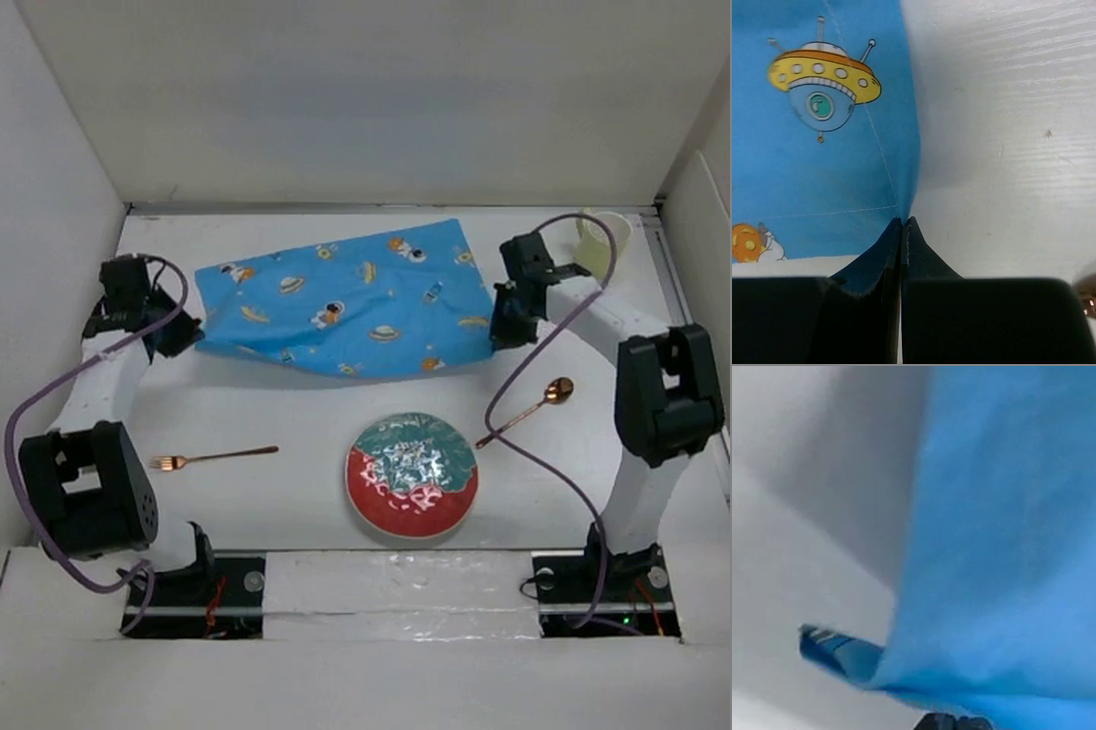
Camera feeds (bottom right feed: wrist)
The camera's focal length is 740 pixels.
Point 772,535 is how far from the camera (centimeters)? ~22.6 cm
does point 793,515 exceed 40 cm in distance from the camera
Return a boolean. False
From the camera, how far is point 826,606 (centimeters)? ~23.6 cm
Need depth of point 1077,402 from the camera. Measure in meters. ~0.231 m
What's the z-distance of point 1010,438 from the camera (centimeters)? ~22.5 cm
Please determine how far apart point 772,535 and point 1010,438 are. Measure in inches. ~3.0 in
